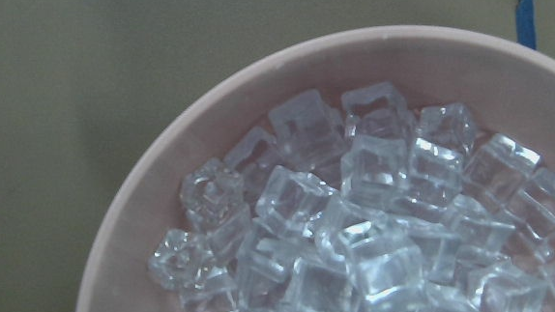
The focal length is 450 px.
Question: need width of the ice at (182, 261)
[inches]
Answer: 0.9 in

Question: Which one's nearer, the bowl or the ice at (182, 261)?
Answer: the bowl

